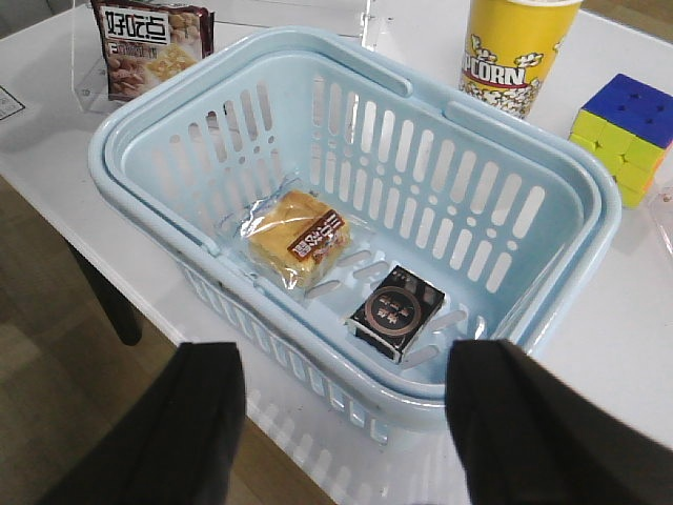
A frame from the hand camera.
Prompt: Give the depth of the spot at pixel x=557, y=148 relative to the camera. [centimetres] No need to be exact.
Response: 36 centimeters

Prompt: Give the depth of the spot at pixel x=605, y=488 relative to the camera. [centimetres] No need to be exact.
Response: 7 centimeters

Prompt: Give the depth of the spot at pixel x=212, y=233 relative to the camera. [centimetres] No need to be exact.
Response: 49 centimeters

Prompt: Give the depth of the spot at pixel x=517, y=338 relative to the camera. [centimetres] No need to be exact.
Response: 26 centimeters

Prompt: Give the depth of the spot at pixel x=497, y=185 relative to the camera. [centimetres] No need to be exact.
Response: 40 centimeters

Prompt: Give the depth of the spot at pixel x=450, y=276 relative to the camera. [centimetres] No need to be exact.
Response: 49 centimeters

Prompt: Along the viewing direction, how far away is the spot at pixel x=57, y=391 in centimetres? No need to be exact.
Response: 122 centimeters

